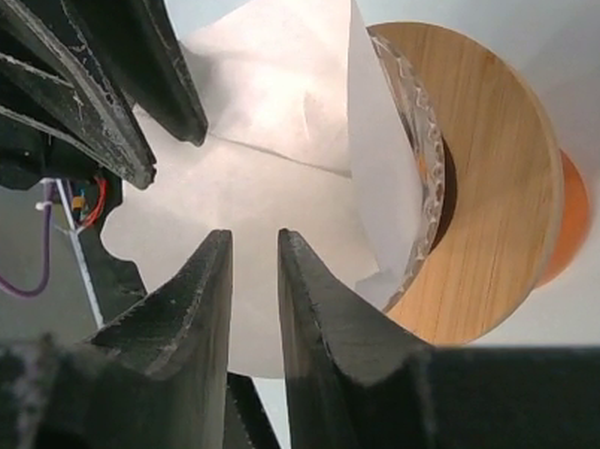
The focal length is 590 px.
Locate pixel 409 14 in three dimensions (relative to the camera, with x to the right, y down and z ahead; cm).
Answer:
(6.8, -13.1, 35.9)

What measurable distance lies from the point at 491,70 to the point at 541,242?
2.20 inches

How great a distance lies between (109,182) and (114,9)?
387 mm

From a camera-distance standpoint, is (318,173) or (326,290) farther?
(318,173)

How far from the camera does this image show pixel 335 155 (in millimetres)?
201

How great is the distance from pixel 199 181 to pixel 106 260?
0.382m

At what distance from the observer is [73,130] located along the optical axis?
173 millimetres

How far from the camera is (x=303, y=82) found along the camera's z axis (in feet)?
0.597

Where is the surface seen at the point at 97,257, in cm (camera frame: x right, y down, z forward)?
(-19.3, 3.1, 54.9)

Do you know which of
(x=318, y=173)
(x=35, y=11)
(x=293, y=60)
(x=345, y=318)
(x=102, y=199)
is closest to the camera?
(x=345, y=318)

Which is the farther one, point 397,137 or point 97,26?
point 97,26

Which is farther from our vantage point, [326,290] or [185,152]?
[185,152]

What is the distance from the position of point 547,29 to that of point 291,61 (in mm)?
198

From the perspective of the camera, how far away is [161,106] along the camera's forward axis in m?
0.184

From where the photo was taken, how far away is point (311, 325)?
88 mm

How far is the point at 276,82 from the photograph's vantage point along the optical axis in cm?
18.4

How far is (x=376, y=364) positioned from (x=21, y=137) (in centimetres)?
44.7

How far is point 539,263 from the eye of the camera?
0.592ft

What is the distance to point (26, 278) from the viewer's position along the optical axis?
2.073 ft

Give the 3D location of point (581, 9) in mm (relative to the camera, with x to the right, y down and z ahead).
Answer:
(145, -111, 301)

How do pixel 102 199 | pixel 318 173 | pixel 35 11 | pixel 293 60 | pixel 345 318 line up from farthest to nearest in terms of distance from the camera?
pixel 102 199 → pixel 318 173 → pixel 293 60 → pixel 35 11 → pixel 345 318

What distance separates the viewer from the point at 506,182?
0.184 m

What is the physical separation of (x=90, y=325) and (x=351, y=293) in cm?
50.3
